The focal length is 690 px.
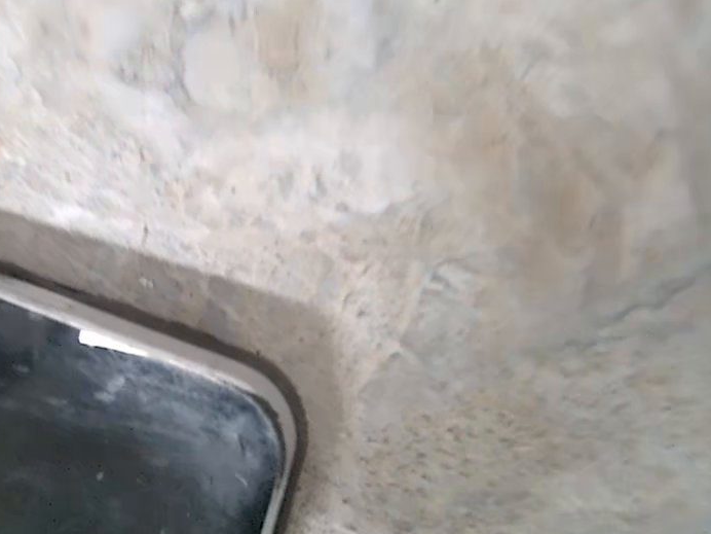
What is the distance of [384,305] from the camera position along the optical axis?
4.70 inches

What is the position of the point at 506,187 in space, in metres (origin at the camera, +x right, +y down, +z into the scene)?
(0.021, -0.011, 0.116)

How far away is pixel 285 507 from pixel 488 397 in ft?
0.126

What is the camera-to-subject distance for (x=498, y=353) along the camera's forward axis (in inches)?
4.71

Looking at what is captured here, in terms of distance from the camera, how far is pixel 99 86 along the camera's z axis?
117 mm

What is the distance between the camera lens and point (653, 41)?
11.3 cm

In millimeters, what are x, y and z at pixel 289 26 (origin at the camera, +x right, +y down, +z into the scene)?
(-12, -36, 114)

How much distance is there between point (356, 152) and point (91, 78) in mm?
48

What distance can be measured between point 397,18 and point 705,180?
5.0 cm

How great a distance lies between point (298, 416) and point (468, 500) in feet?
0.103

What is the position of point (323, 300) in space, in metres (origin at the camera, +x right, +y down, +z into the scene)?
(-0.007, 0.006, 0.120)

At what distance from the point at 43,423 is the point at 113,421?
0.045ft

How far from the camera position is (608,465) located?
121 millimetres

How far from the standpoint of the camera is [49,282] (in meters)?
0.122

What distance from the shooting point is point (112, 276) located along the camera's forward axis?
0.121 meters

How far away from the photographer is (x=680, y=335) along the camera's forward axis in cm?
11.8

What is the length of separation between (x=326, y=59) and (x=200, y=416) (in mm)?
58

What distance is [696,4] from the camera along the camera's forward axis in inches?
4.40
